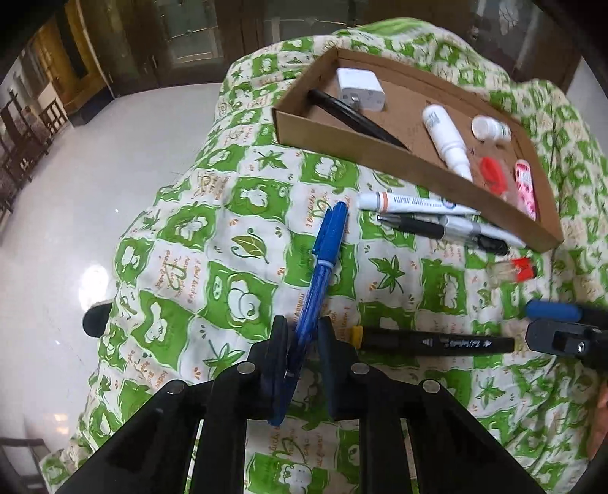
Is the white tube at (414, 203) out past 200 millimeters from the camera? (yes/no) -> no
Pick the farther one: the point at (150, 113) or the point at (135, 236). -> point at (150, 113)
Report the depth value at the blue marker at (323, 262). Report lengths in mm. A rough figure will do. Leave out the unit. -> 132
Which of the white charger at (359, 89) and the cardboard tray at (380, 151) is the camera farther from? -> white charger
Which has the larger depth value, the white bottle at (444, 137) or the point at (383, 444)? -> white bottle at (444, 137)
